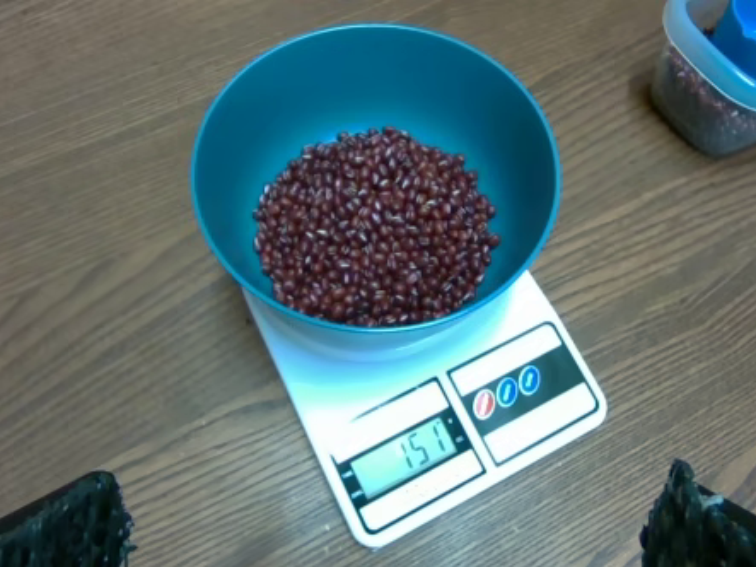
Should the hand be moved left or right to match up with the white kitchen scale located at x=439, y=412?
right
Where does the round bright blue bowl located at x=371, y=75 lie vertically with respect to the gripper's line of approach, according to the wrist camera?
Looks like 5.3 centimetres up.
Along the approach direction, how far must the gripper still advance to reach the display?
15.5 centimetres more.
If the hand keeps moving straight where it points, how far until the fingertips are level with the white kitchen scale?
16.8 centimetres from the fingertips.
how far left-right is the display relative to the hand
Close to 1.2 centimetres right.
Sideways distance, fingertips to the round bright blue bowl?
Just about 1.5 centimetres left.
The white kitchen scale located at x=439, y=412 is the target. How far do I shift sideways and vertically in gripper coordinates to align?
It's 2.2 centimetres right and 10.5 centimetres down in the gripper's frame.
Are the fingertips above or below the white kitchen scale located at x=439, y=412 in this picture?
The fingertips appear below the white kitchen scale located at x=439, y=412 in the picture.
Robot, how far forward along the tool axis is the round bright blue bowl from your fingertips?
25.6 centimetres or so.
